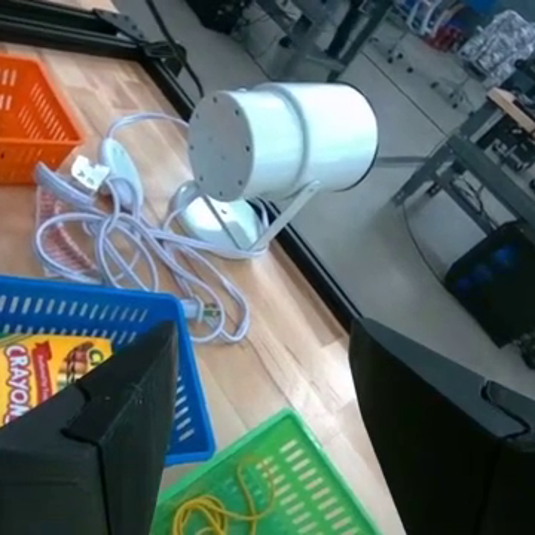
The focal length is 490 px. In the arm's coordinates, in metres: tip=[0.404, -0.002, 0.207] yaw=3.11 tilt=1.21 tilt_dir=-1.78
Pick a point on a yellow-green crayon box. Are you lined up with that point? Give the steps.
Yellow-green crayon box: pixel (12, 381)
Where the gripper would land, going straight down: below the picture
Gap right in the picture ≈ -0.056 m
Gap up in the picture ≈ 0.079 m
Picture right, in the arm's axes = (cos(yaw), sin(yaw)) = (cos(3.11), sin(3.11)) = (-1.000, 0.032)
Picture up, in the arm's axes = (-sin(yaw), cos(yaw)) = (-0.032, -1.000)
Move = gap right × picture right + gap up × picture up = -0.056 × (-1.000, 0.032) + 0.079 × (-0.032, -1.000) = (0.053, -0.081) m
Target = tip + move = (0.404, -0.002) + (0.053, -0.081) = (0.457, -0.083) m
Distance to move = √(0.053² + (-0.081)²) = 0.097 m
Lined up (within 0.02 m)? 0.097 ≥ 0.02, so no
